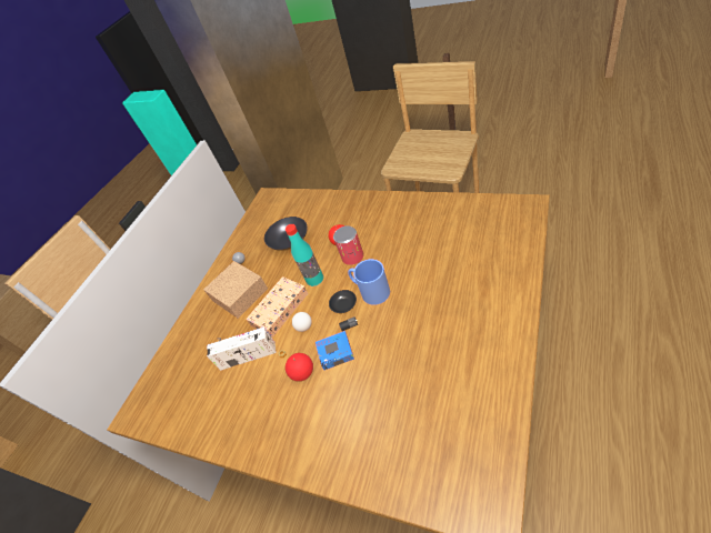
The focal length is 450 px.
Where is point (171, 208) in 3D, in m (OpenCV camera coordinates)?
(-0.658, -0.209, 1.615)

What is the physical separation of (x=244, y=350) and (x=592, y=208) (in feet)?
7.00

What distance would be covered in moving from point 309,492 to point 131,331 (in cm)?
85.2

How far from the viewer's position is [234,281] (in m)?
1.43

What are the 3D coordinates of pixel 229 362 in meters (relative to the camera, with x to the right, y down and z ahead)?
(-0.356, 0.272, 1.276)

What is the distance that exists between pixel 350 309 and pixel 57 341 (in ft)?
2.72

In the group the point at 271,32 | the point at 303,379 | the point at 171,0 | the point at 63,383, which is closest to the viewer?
the point at 303,379

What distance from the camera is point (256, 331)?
4.100ft

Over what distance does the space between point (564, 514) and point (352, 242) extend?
1256 millimetres

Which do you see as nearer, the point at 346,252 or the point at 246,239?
the point at 346,252

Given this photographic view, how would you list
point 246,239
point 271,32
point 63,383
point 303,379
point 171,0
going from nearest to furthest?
point 303,379
point 63,383
point 246,239
point 171,0
point 271,32

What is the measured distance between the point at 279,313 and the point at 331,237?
0.31 m

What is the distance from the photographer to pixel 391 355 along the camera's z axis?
1.19 metres

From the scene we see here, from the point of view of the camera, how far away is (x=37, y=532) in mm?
1850

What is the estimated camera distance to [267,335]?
125.3 centimetres

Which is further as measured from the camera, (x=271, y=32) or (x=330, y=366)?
(x=271, y=32)

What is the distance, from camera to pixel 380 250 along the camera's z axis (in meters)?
1.45

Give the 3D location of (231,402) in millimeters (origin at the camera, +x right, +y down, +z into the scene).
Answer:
(-334, 367, 1217)

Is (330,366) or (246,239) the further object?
(246,239)

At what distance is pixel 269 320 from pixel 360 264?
31.2 cm

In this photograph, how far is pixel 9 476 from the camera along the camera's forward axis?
1.73 m

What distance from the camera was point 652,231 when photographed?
231.8cm

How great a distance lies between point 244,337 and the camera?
1.25m
